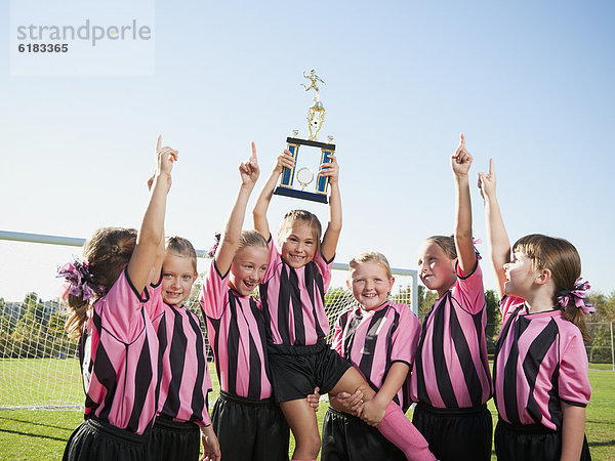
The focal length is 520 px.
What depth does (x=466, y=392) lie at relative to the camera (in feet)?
9.11

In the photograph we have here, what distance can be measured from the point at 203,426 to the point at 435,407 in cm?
124

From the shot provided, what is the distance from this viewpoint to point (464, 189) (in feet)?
8.80

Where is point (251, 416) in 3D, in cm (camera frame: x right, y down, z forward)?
(-30, 101, 281)

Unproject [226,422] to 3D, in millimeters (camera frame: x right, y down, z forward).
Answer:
(-441, 1039, 2795)

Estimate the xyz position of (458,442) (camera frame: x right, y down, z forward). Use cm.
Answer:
(80, 112, 273)

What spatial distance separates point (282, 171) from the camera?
325cm

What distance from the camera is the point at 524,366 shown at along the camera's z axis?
2436 mm

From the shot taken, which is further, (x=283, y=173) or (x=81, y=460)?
(x=283, y=173)

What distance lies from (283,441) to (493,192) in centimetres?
183

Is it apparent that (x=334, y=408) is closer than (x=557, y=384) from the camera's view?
No

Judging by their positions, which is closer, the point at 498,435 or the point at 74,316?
the point at 74,316

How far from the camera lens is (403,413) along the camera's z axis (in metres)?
2.84

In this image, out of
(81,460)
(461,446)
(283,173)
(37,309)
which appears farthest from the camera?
(37,309)

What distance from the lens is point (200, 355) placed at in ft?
8.66

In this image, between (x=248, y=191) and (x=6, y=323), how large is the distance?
5.72m

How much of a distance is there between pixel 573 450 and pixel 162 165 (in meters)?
2.13

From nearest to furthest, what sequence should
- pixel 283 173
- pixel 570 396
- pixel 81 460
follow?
1. pixel 81 460
2. pixel 570 396
3. pixel 283 173

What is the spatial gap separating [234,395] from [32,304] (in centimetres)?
531

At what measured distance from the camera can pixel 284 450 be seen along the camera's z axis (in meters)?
2.88

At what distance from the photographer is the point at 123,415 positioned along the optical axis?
6.41 ft

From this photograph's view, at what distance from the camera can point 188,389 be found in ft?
8.30

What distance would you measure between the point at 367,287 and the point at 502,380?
0.91m
